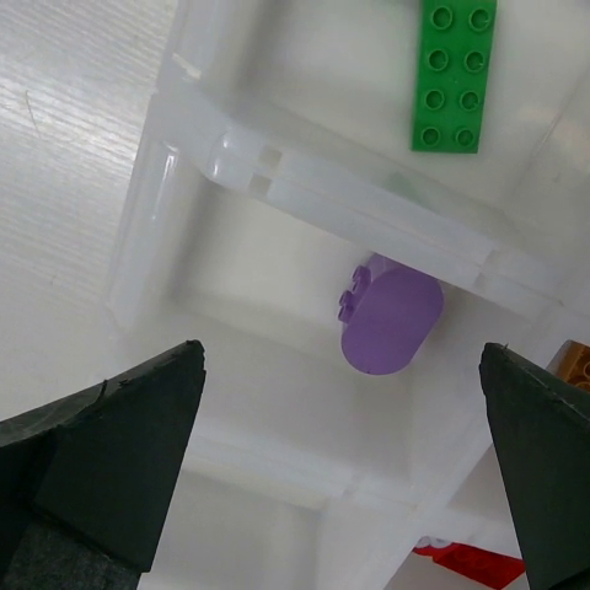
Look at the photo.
On which side of the green lego at (452, 74), left or right as the camera sees it, should a brace go so it doesn't tip when the gripper pushes it sideways?
right

With pixel rows counted downward from the top edge, which has the larger row number, the green lego at (452, 74) or the rounded purple lego at (391, 317)?
the rounded purple lego

To shove the rounded purple lego at (391, 317) toward the middle of the image, which side of it do you press on, left or right?
right

